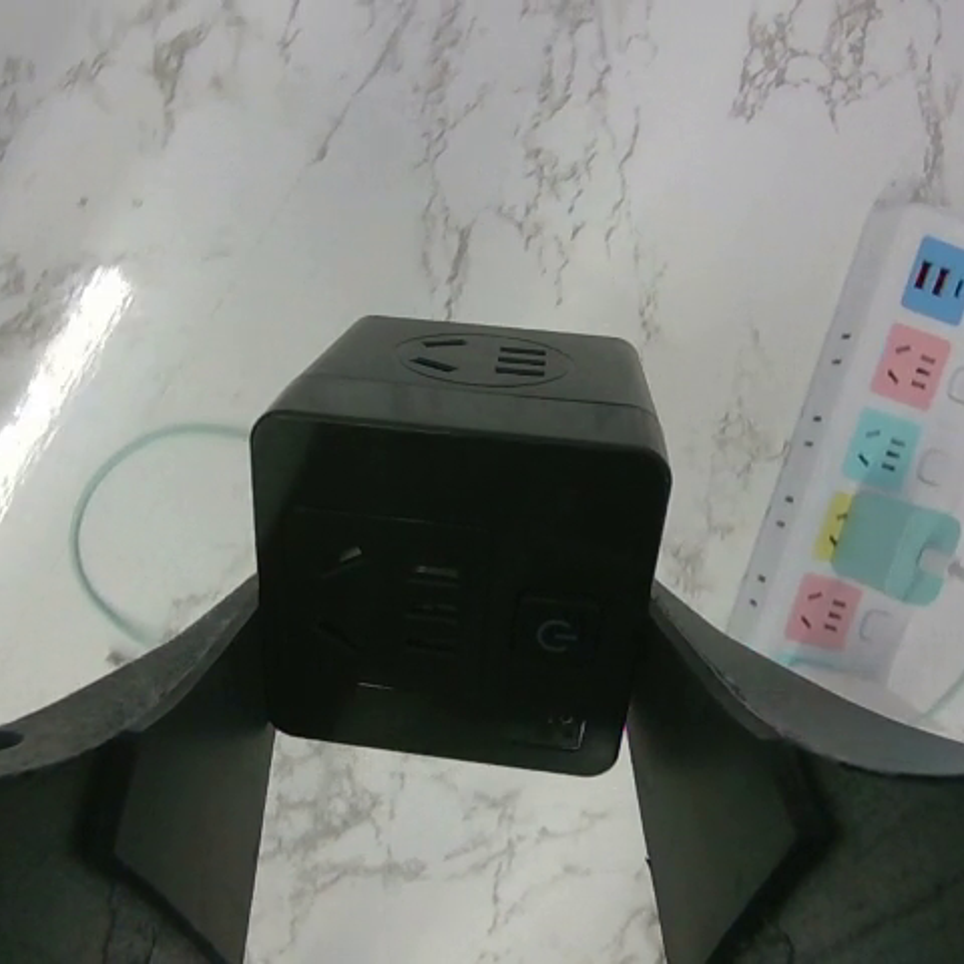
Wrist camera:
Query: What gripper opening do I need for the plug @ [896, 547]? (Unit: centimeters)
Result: Looks like 5.1 centimeters.
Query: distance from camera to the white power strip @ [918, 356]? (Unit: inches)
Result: I'd say 14.6 inches.
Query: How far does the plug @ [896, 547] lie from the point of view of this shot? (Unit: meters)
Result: Its depth is about 0.342 meters.
